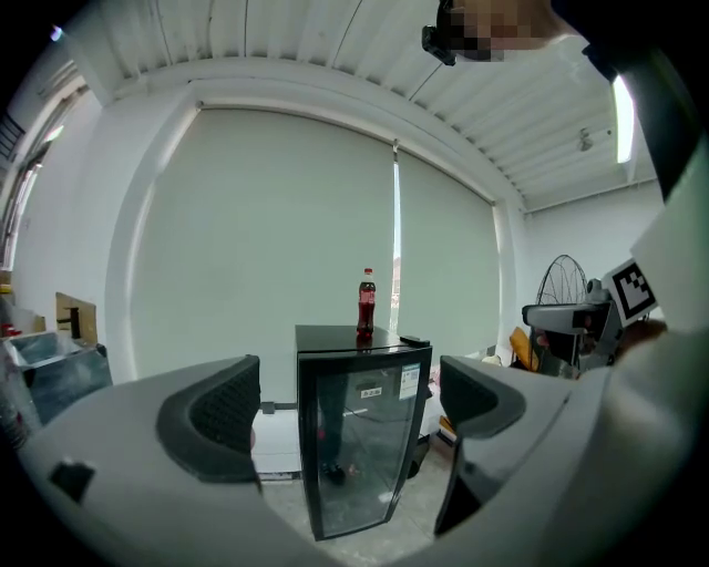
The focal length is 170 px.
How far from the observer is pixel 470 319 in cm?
144.2

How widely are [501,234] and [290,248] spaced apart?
249.7cm

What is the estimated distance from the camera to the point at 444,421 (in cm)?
90.4

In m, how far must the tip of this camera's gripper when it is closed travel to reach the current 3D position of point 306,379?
0.285

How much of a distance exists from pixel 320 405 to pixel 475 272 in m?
1.827

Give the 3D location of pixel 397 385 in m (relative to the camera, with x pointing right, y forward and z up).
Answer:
(0.113, 0.395, -0.280)

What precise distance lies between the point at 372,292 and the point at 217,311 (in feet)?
2.659

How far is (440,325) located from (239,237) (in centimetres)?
154.3

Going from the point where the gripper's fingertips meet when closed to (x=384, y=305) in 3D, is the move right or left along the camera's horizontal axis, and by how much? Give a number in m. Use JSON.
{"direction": "right", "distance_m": 0.194}

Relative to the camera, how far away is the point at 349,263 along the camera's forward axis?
1.012 meters

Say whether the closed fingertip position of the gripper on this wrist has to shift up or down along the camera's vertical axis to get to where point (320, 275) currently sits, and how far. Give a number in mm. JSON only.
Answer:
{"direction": "up", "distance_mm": 86}

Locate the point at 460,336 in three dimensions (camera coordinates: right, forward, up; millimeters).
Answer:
(993, 1375, -521)

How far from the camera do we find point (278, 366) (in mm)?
832

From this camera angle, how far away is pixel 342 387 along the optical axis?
13.63 inches

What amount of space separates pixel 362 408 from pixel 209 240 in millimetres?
1032

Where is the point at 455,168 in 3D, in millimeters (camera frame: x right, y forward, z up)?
(1056, 1392, 1170)

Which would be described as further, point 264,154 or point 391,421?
point 264,154

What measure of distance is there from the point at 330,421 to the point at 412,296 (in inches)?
39.39

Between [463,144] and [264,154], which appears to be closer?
[264,154]

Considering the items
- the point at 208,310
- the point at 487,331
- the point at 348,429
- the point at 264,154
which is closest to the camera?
the point at 348,429

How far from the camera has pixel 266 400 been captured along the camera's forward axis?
31.12 inches

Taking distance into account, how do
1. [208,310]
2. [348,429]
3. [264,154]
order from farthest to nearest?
[264,154] > [208,310] > [348,429]

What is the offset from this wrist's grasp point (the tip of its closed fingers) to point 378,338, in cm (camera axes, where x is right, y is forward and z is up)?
(7.1, 42.2, -13.7)

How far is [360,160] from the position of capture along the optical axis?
1.087 metres

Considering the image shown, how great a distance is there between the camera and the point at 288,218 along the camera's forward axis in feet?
2.921

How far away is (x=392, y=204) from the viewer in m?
1.162

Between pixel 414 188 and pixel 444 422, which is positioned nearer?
pixel 444 422
